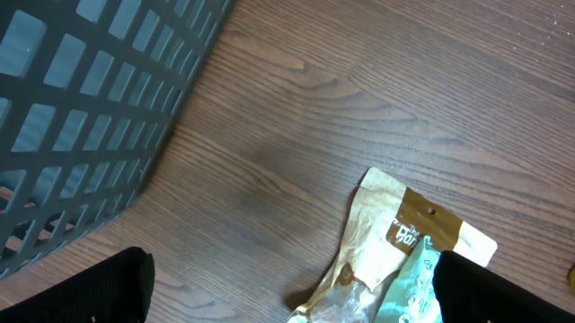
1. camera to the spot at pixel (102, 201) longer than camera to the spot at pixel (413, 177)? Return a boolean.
False
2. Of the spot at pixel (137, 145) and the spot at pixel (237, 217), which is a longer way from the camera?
The spot at pixel (237, 217)
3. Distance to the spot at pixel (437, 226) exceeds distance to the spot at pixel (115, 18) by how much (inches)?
5.3 inches
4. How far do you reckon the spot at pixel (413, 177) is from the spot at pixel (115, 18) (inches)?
11.5 inches
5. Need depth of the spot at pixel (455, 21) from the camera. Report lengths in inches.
12.0 inches
